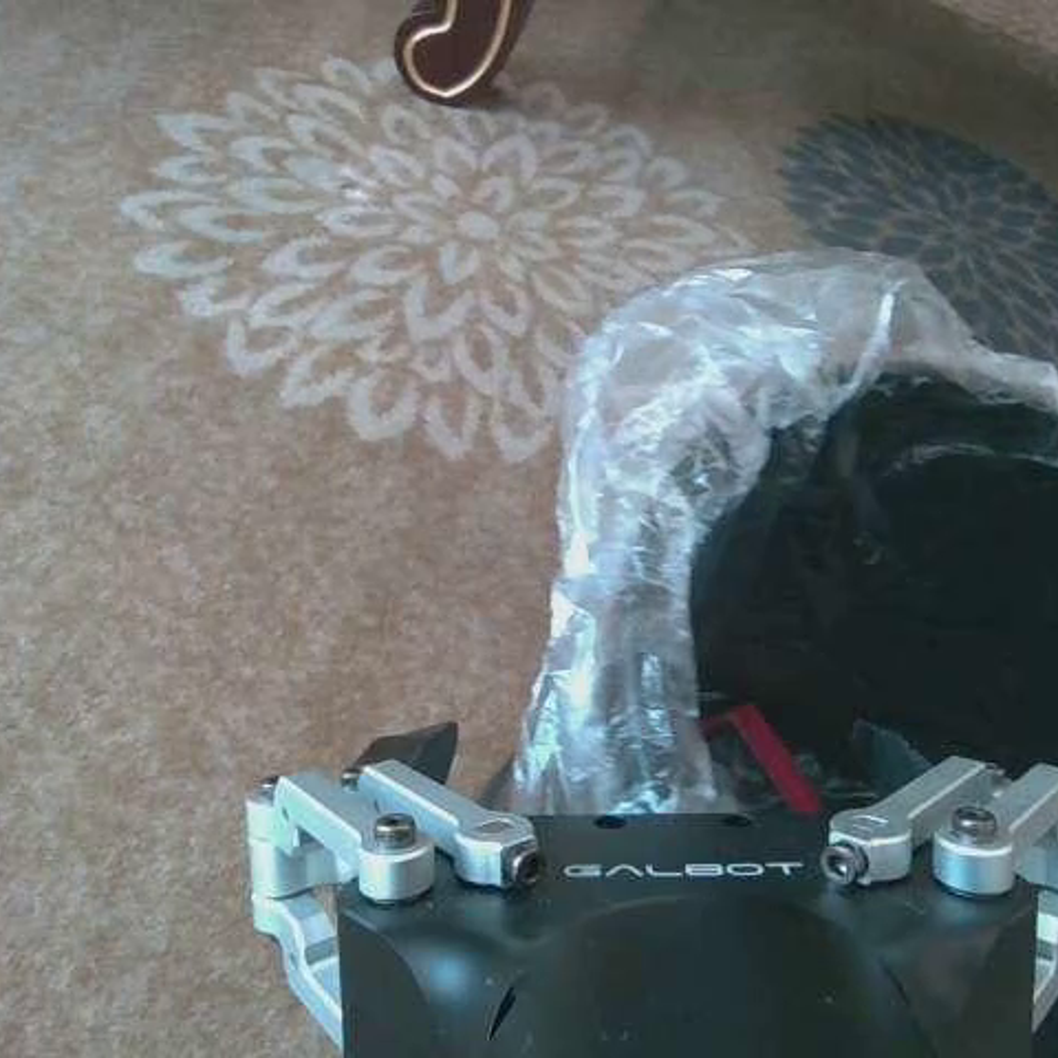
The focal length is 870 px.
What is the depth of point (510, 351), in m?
0.581
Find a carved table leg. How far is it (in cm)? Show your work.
Position in the image: (452, 38)
Edges: (393, 54), (510, 54)
Apparent size = 510 − 393 = 117 px
True size ≈ 9.6 cm
Distance from the camera = focal length × true size / apparent size = 870 × 9.6 / 117 = 71.4 cm
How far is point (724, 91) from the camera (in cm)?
86.0
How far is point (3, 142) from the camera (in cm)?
55.9
